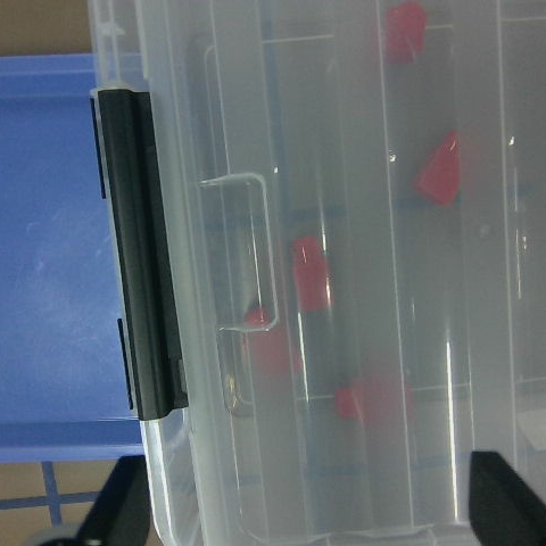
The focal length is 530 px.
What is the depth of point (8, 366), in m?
0.461
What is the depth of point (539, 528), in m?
0.109
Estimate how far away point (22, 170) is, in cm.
43.7
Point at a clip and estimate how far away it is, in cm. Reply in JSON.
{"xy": [142, 256], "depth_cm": 27.2}
